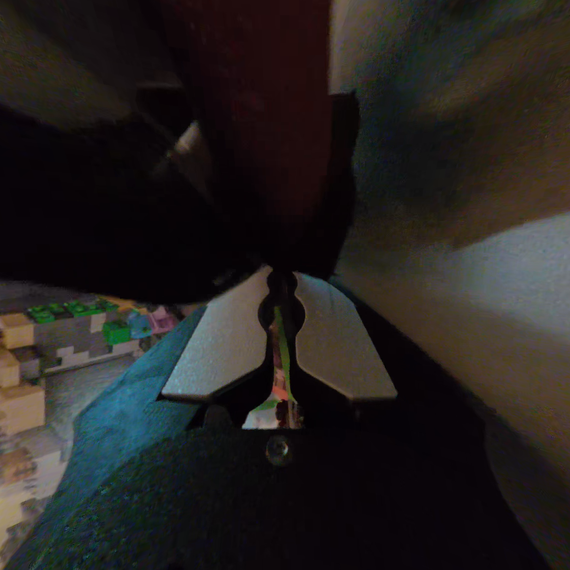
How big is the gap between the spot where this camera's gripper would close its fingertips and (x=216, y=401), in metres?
0.09

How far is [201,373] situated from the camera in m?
0.07

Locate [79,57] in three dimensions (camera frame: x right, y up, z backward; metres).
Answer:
(-0.028, 0.031, -0.032)

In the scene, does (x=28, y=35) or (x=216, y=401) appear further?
(x=216, y=401)

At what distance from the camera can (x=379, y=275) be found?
8.9 cm

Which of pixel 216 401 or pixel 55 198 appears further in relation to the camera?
pixel 216 401

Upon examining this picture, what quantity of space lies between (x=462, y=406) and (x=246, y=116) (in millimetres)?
84

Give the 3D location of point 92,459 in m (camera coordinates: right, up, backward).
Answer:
(-0.041, -0.037, -0.051)

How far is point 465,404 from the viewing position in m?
0.07

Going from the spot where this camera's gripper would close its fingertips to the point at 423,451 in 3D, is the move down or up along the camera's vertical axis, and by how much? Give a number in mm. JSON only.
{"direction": "down", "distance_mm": 46}

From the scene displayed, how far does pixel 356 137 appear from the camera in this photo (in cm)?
8.3

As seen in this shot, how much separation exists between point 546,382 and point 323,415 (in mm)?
52

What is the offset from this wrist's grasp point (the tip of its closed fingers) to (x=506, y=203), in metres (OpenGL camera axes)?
(0.049, 0.008, 0.092)

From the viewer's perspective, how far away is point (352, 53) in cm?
8.0

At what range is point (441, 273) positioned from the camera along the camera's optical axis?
0.07 meters

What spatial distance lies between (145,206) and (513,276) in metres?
0.08

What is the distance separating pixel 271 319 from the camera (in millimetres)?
107

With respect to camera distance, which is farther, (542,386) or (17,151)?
(542,386)

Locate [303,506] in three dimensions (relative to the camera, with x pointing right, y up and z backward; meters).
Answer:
(0.003, -0.039, -0.042)

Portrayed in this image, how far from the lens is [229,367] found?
0.07 metres

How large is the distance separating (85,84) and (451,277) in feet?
0.28

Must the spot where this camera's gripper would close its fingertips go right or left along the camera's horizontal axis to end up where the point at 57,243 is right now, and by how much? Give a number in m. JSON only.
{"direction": "left", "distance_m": 0.031}

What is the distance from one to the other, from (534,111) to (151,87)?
70mm

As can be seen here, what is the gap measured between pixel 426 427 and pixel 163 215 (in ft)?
0.24

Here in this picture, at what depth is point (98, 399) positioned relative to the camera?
6.9 cm
